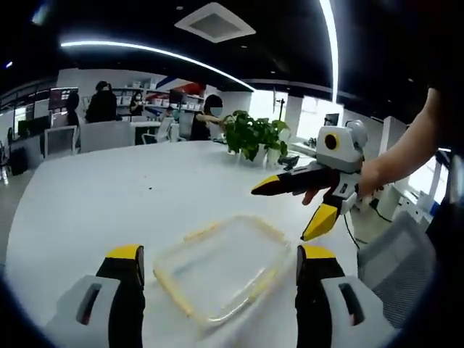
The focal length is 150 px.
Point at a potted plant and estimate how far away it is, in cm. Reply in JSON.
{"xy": [254, 134], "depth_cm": 72.3}
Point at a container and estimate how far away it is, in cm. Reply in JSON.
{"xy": [222, 272], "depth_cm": 21.4}
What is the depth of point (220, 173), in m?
0.641
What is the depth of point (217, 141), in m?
1.364
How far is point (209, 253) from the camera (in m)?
0.249
